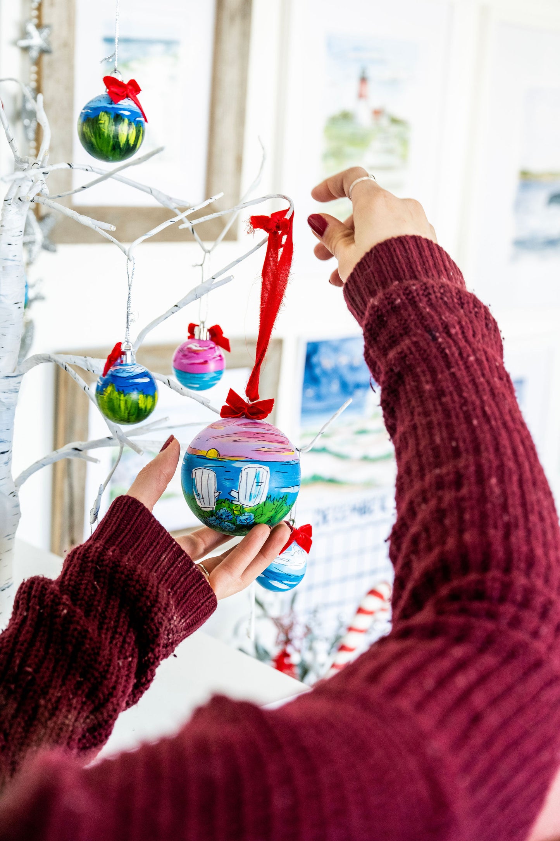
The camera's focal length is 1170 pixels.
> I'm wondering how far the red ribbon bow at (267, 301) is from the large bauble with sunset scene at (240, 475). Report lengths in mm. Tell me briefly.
124 millimeters or so.
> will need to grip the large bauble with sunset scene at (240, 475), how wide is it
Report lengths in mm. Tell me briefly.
It measures about 81 millimeters.
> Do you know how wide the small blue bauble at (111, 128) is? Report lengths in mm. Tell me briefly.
Maybe 49 millimeters.
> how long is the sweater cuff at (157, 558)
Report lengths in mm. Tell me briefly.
My estimate is 91 millimeters.
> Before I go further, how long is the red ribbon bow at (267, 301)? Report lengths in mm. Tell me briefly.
Roughly 145 millimeters at its longest.
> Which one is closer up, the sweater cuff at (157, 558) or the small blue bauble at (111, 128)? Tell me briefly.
The closer one is the sweater cuff.
